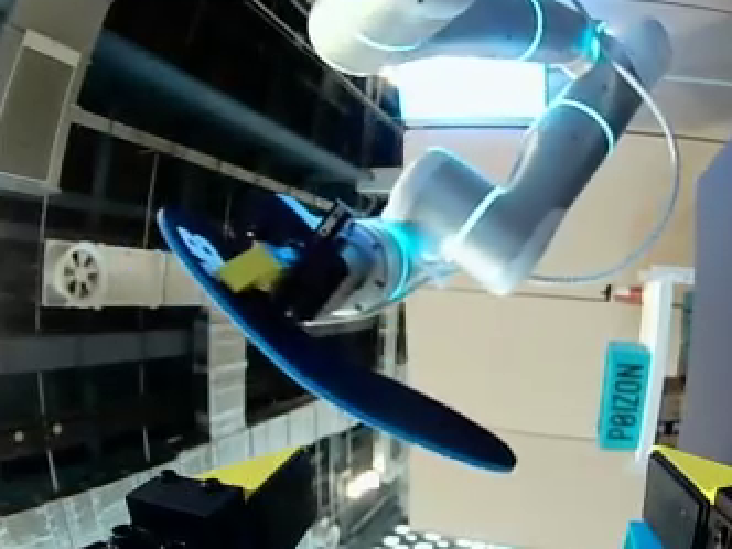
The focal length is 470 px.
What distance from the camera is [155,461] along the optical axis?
4718 mm

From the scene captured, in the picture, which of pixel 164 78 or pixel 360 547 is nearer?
pixel 164 78

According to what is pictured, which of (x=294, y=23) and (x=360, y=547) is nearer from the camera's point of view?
(x=294, y=23)

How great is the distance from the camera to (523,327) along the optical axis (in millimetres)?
2207

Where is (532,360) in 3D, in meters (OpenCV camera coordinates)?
(0.825, 0.438, 2.207)

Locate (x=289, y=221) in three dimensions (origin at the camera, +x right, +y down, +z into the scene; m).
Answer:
(-0.069, -0.046, 0.413)

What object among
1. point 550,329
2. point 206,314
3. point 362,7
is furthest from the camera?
point 206,314

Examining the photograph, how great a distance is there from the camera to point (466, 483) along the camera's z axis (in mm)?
2460

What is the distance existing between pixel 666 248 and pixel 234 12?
5241 mm

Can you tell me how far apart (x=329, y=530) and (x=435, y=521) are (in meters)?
4.812

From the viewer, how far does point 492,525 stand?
7.908 ft

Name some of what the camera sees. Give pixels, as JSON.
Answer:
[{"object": "insole", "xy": [345, 356]}]

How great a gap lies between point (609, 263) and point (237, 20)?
5033 mm

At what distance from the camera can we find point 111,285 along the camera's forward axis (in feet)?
13.591

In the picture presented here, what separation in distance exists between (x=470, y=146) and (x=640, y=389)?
4.430ft

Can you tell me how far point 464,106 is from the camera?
1.919 m

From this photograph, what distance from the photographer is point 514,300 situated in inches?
87.09

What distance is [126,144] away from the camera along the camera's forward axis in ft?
14.405
